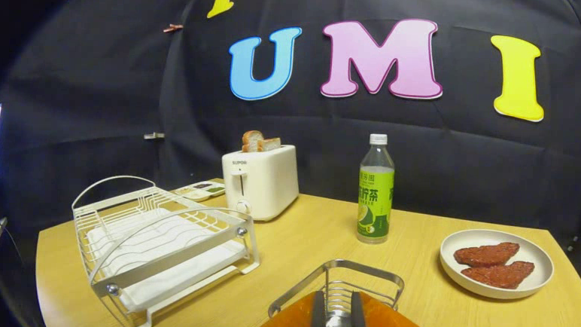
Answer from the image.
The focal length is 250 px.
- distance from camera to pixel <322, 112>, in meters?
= 0.71
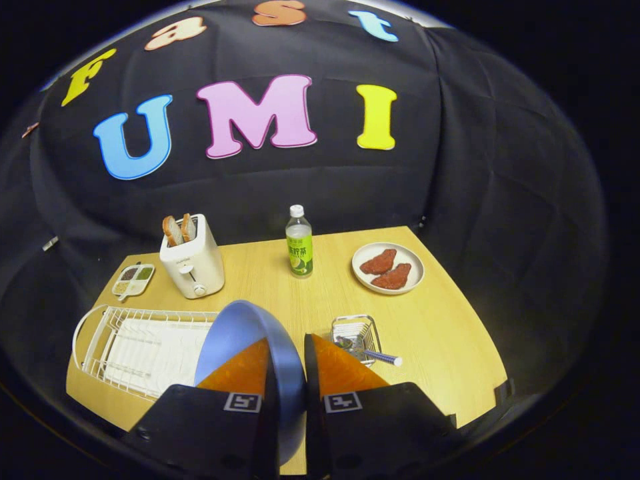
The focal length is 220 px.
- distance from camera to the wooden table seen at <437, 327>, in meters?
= 0.40
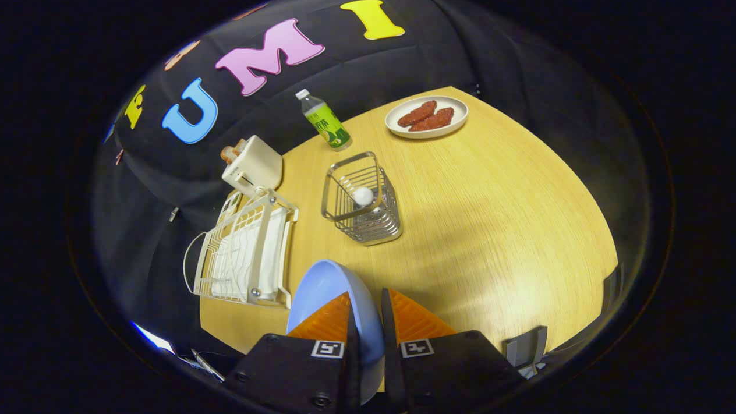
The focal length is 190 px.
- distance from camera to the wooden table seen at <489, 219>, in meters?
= 0.21
